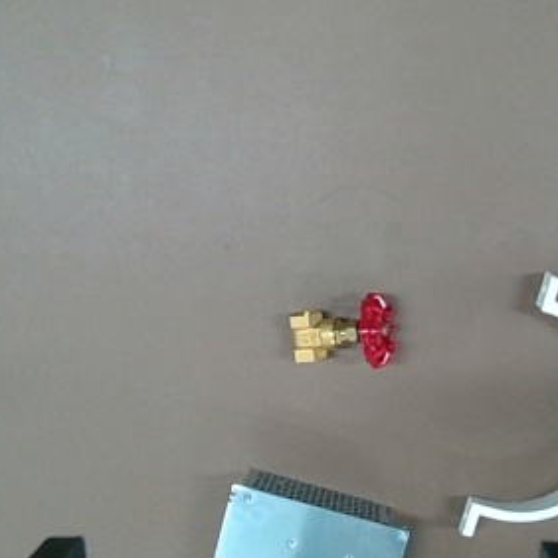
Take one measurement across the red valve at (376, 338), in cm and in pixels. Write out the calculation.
True size ~ 5.0 cm
Edges: (376, 293), (376, 367)
Size in pixels = 367 - 293 = 74 px
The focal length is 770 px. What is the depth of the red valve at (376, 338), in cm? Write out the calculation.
Depth = focal length * true size / size in pixels = 770 * 5.0 / 74 = 52.0 cm
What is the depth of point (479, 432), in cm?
56.8
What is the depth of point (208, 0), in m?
0.538
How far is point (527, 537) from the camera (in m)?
0.576
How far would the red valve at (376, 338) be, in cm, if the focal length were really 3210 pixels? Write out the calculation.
Depth = focal length * true size / size in pixels = 3210 * 5.0 / 74 = 216.9 cm
